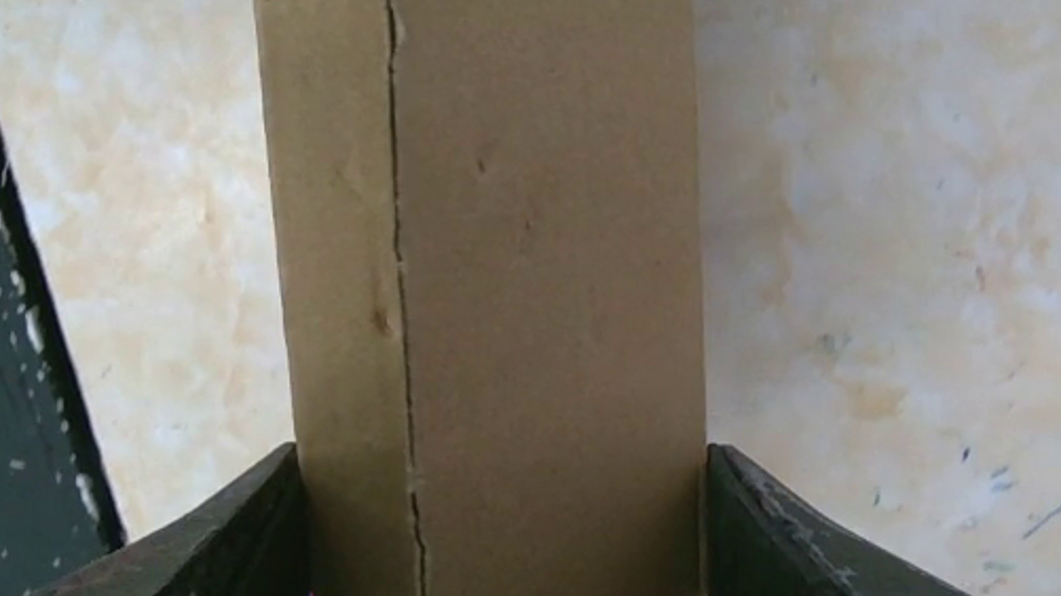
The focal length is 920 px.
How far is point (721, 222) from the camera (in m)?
0.311
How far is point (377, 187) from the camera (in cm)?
11.4
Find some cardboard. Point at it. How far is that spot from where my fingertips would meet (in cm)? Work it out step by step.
Where the fingertips would meet: pixel (515, 464), depth ≈ 14.9 cm
Cardboard: pixel (474, 5), depth ≈ 11.6 cm
Ahead = object depth - fingertip depth = 11.6 - 14.9 = -3.3 cm
Right of the fingertips ≈ -0.4 cm
Down from the fingertips ≈ -6.3 cm
Straight-line distance = √(ahead² + right² + down²) = √((-3.3)² + (-0.4)² + (-6.3)²) = 7.1 cm
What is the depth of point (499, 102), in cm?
11.8
